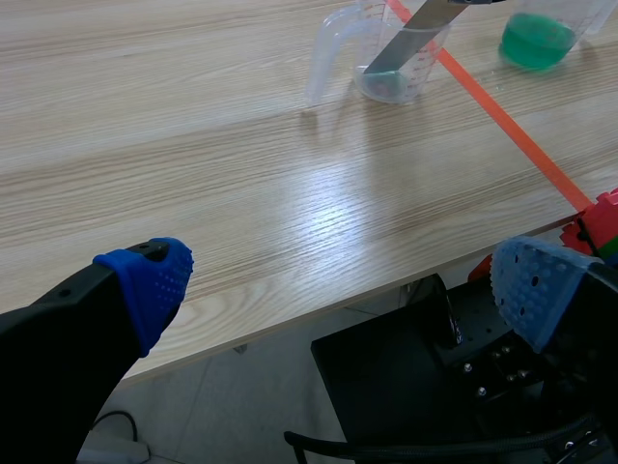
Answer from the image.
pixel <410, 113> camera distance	0.383 m
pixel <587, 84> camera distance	0.429 m
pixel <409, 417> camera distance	0.449 m
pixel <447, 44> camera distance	0.453 m
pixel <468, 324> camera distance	0.498 m
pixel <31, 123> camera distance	0.342 m
